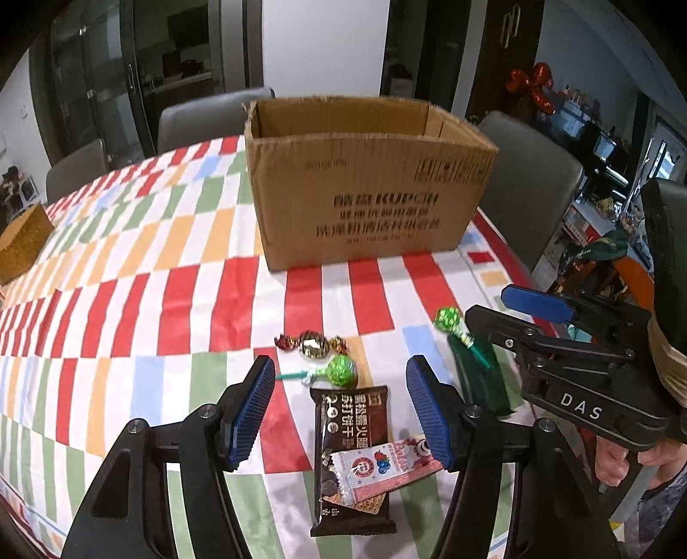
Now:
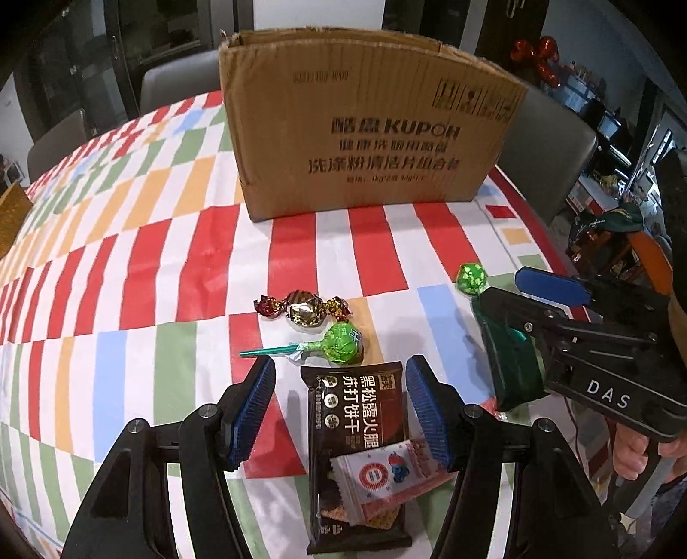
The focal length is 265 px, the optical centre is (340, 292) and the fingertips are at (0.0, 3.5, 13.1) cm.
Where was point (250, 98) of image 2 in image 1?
[271, 180]
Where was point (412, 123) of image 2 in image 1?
[398, 195]
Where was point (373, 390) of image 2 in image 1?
[364, 405]
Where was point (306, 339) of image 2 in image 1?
[314, 368]
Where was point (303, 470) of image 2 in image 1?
[310, 466]
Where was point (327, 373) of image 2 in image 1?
[330, 393]
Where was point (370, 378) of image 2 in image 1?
[362, 396]
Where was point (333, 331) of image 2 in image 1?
[335, 361]
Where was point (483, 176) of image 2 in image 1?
[464, 228]
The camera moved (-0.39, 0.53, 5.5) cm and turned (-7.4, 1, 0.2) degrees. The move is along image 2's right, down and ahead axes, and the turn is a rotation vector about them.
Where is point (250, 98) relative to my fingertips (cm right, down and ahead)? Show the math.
Match in image 1: (271, 180)
Lens distortion: too large to triangulate
Depth by eye ≈ 11.9 cm
Right of the camera ≈ -5.3 cm
Down from the camera ≈ -11.5 cm
From the fingertips = (right, down, depth) − fingertips = (-5.3, -11.5, 11.9) − (0.0, 3.5, 13.1) = (-5.3, -15.0, -1.2) cm
Would the fingertips close on that exact spot? no
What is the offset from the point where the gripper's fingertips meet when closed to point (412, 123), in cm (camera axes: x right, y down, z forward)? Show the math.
Match in image 1: (398, 195)
Lens distortion: too large to triangulate
Depth by eye ≈ 15.7 cm
Right of the camera ≈ 5.2 cm
Down from the camera ≈ -12.1 cm
From the fingertips = (right, down, depth) − fingertips = (5.2, -12.1, 15.7) − (0.0, 3.5, 13.1) = (5.2, -15.6, 2.6) cm
Would the fingertips close on that exact spot? no
